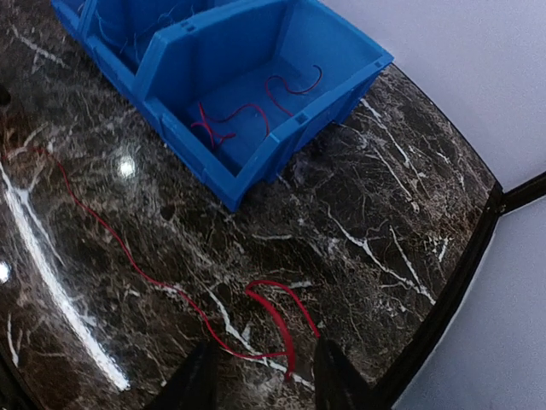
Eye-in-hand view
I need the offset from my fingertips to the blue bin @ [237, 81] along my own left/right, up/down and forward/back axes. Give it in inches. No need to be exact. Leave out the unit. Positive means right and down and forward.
(-1, -3, 13)

